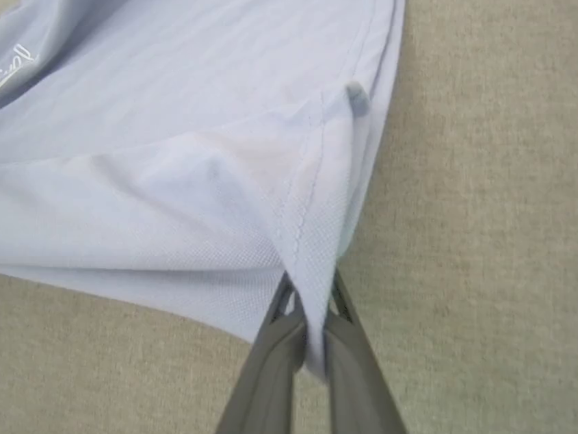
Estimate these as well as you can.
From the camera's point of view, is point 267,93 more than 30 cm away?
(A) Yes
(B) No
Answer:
B
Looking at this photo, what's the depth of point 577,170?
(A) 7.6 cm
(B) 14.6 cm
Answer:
B
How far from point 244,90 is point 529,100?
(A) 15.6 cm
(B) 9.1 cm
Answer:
A
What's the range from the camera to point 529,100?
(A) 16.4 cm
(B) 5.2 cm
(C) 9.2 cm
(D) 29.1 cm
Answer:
A
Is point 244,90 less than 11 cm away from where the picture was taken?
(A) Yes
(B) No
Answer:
B
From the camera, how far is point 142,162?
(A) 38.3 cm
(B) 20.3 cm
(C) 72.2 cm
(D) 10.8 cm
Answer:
B
